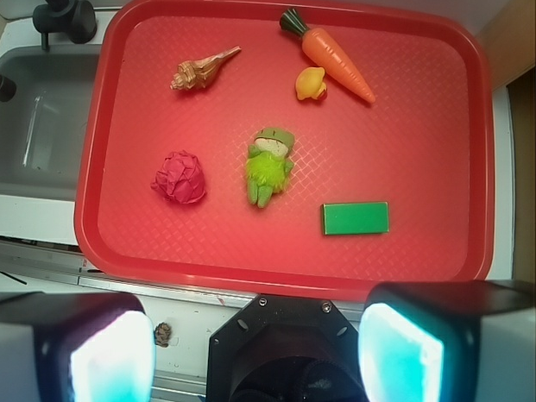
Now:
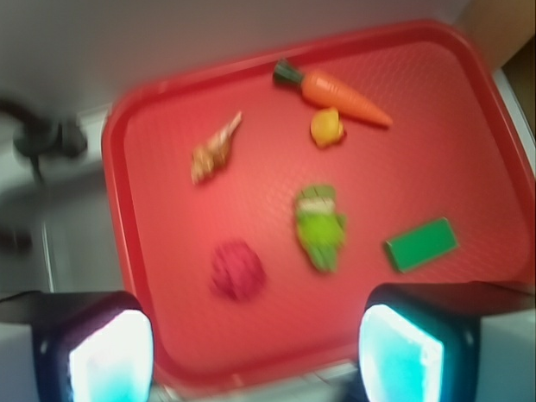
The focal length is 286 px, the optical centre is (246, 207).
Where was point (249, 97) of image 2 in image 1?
[253, 32]
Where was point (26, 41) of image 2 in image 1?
out of view
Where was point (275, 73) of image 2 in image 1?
[284, 18]
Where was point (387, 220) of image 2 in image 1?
[333, 186]
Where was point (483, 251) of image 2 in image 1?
[412, 249]
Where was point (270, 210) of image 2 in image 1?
[231, 139]
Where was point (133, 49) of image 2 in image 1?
out of view
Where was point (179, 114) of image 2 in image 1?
[185, 27]
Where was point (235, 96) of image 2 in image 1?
[241, 27]
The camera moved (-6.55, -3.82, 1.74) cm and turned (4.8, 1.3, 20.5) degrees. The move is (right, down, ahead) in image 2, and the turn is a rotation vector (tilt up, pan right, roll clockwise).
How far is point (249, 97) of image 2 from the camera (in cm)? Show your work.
In image 1: (253, 32)
Lens distortion: too large to triangulate
Depth by eye ≈ 30.5 cm
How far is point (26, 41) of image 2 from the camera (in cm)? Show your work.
In image 1: out of view, so can't triangulate
Depth by eye ≈ 24.2 cm
